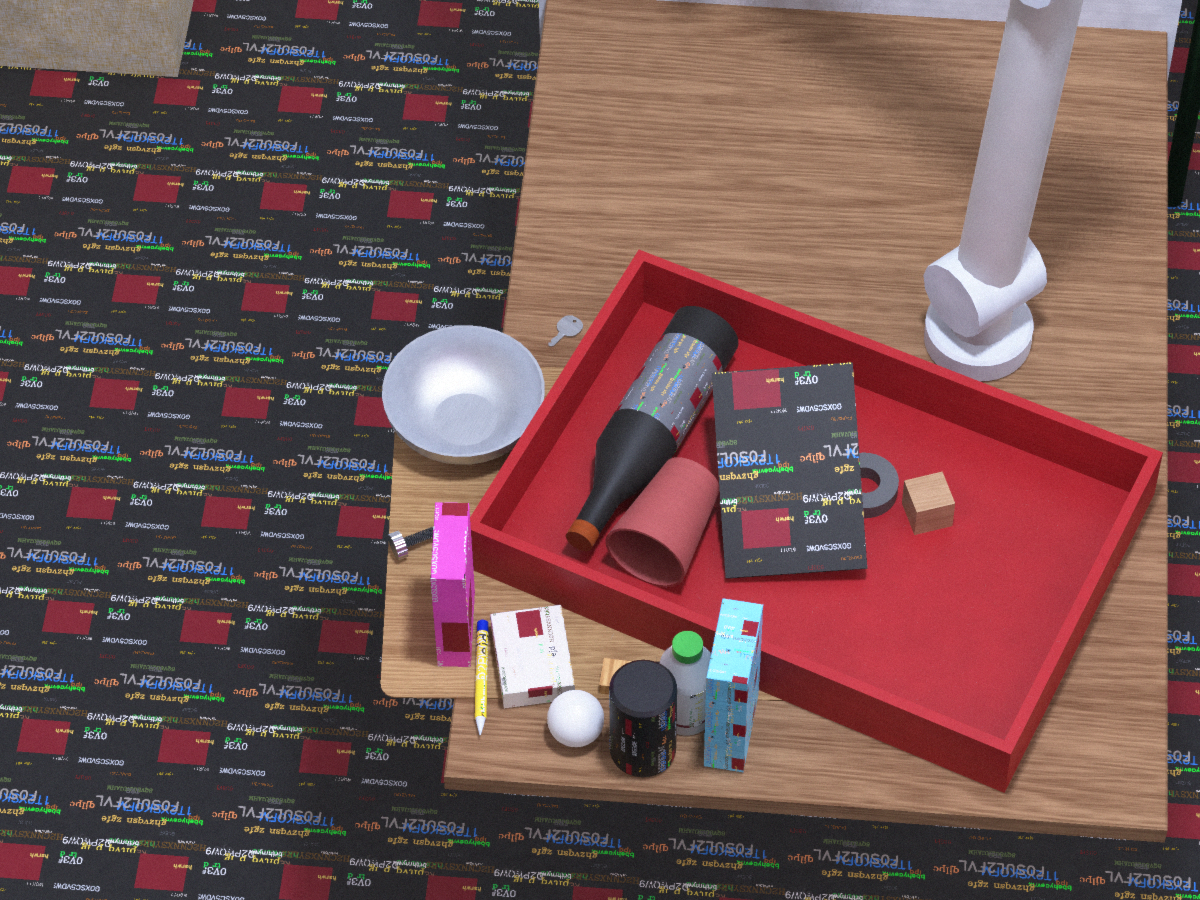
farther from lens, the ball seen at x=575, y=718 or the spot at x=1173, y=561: spot at x=1173, y=561
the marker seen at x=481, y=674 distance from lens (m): 3.66
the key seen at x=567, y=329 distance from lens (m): 3.92
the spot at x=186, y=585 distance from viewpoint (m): 4.60
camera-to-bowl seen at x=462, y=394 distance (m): 3.87
